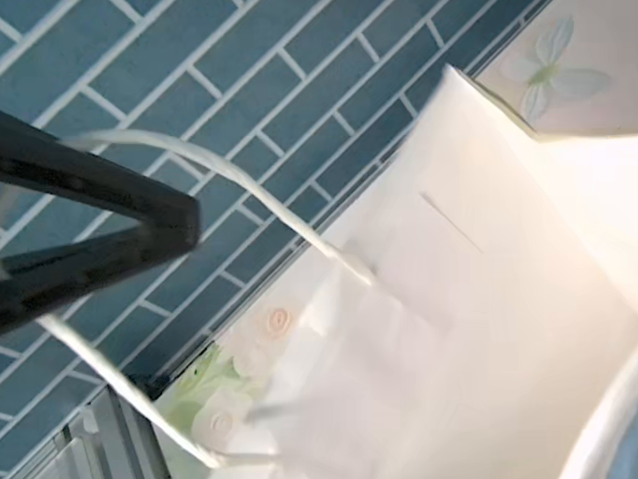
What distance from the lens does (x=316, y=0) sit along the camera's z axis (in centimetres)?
56.6

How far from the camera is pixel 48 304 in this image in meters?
0.178

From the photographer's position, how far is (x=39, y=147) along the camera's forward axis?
163mm

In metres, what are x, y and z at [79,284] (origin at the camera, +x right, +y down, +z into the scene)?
(-0.056, 0.011, 0.180)

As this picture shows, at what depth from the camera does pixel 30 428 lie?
70.5 cm

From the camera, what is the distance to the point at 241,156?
2.032 ft

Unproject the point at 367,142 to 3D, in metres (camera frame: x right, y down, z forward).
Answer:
(0.057, -0.093, 0.665)

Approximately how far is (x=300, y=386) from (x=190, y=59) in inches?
15.98

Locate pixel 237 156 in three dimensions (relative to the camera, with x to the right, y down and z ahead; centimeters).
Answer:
(-6.4, -6.9, 61.8)

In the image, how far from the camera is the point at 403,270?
20.4 cm

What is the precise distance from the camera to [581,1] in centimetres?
56.1

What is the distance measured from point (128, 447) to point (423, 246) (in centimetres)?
52.9

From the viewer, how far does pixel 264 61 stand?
0.578 m

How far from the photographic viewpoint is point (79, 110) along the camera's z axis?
54.8 cm

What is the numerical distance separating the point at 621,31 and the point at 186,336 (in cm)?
51.9
